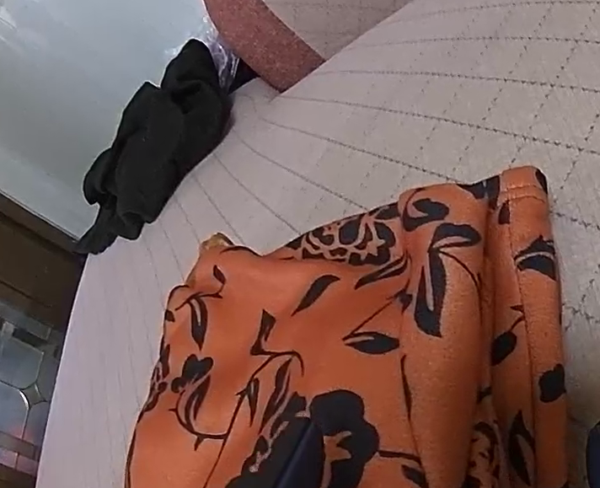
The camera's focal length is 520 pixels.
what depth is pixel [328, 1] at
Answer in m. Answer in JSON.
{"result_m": 0.495}
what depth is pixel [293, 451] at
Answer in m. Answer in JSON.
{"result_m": 0.099}
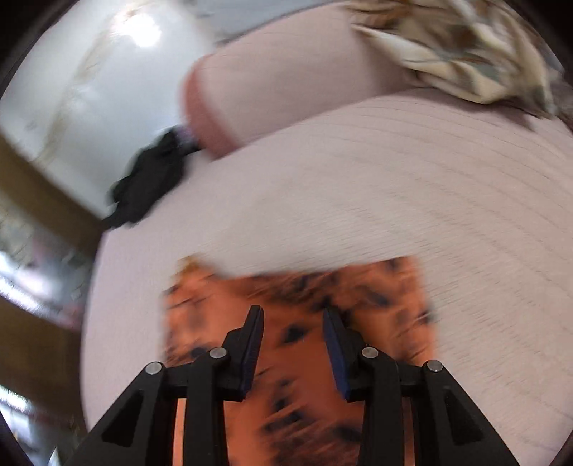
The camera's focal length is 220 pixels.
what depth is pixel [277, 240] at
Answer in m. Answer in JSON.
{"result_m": 0.250}
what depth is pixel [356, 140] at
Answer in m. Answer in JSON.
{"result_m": 0.274}
